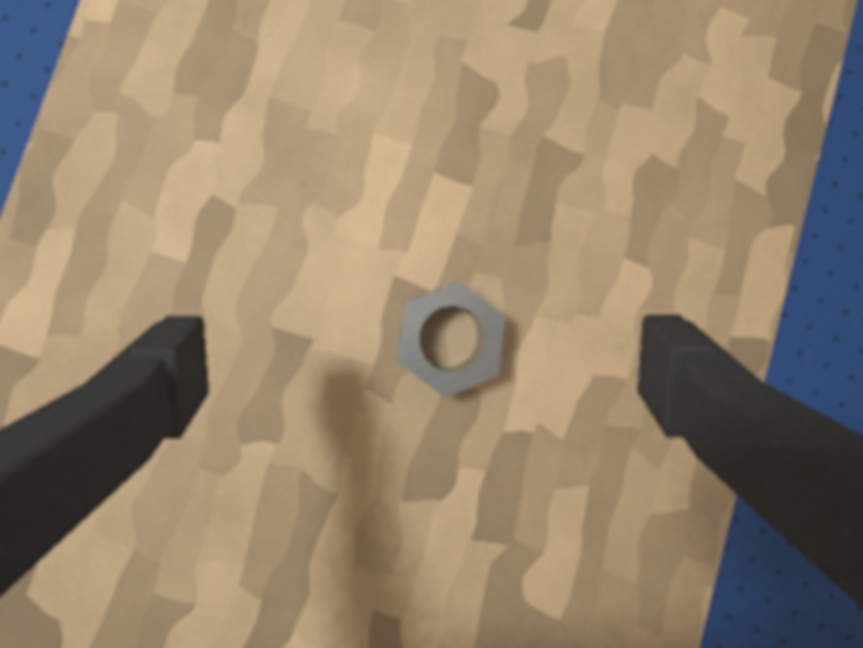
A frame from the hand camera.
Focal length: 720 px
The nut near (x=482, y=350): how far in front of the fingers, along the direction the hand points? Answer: About 6.7 cm.
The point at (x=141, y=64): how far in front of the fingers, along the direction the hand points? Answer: About 10.5 cm.
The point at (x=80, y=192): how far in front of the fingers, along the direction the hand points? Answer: About 9.0 cm.
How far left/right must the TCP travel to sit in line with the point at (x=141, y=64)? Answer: 9.6 cm to the left.
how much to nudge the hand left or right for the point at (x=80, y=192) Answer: 11.4 cm to the left.
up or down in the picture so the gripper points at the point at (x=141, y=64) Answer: Up.
